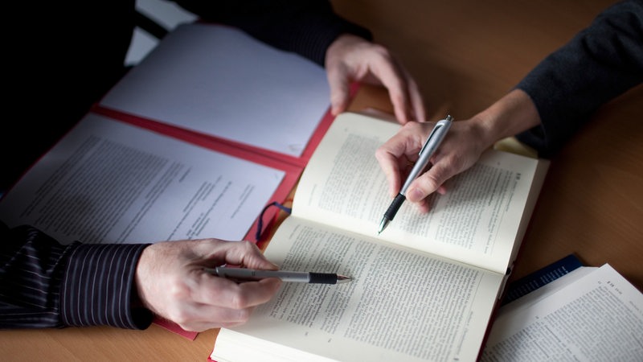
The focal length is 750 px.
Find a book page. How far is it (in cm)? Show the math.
Location: (452, 217)
Opposite edges: (305, 171), (526, 220)
Span in pixels = √((526 - 305)² + (220 - 171)²) = 226 px
Physical span ≈ 21.2 cm
Depth = focal length · physical span / span in pixels = 750 · 21.2 / 226 = 70.4 cm
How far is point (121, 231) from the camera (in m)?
0.739
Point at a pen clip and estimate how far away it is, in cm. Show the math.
Location: (436, 131)
Opposite edges: (418, 154), (450, 115)
Span in pixels = √((450 - 418)² + (154 - 115)²) = 50 px
Physical span ≈ 4.7 cm
Depth = focal length · physical span / span in pixels = 750 · 4.7 / 50 = 70.5 cm
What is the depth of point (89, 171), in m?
0.795
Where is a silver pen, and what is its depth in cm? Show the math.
Location: (277, 274)
Opposite edges: (203, 268), (351, 279)
Span in pixels = √((351 - 203)² + (279 - 268)²) = 148 px
Physical span ≈ 12.6 cm
Depth = focal length · physical span / span in pixels = 750 · 12.6 / 148 = 63.9 cm
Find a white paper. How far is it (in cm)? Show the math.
Location: (227, 88)
Opposite edges: (128, 73), (329, 105)
Span in pixels = √((329 - 128)² + (105 - 73)²) = 204 px
Physical span ≈ 23.7 cm
Depth = focal length · physical span / span in pixels = 750 · 23.7 / 204 = 87.1 cm
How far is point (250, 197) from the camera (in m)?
0.757
